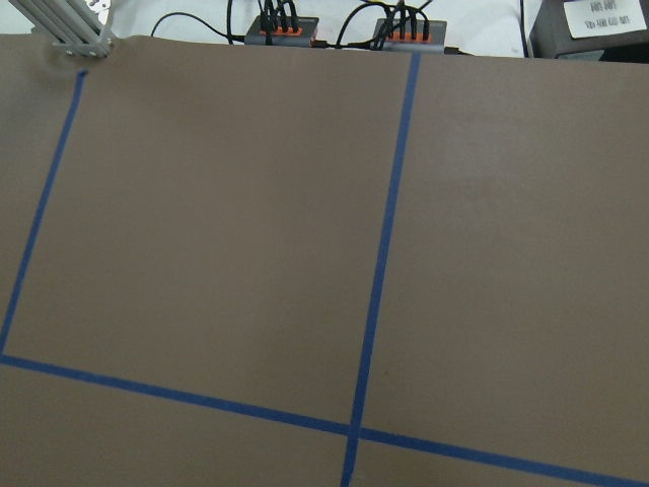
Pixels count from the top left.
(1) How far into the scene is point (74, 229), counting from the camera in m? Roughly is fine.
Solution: roughly 0.53 metres
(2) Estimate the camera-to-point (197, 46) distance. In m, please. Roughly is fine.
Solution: roughly 0.56 metres
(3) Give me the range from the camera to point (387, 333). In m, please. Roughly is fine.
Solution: roughly 0.45 metres
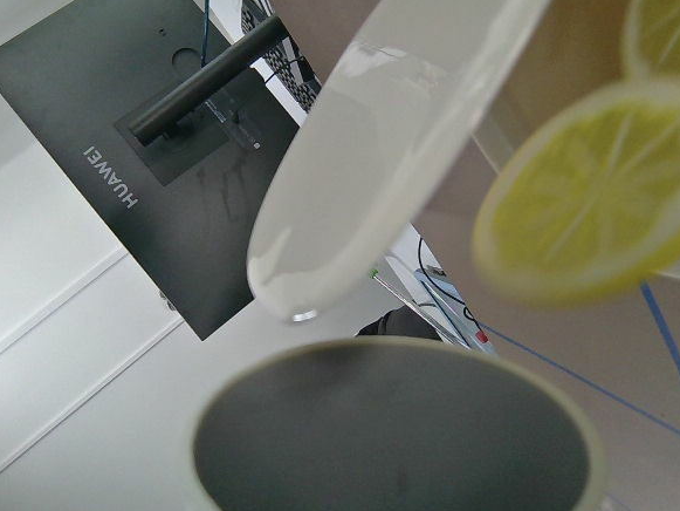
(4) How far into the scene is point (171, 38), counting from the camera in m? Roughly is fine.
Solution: roughly 0.83 metres
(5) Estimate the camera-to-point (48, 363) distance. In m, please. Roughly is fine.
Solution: roughly 2.47 metres
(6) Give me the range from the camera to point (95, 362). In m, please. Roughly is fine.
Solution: roughly 2.54 metres
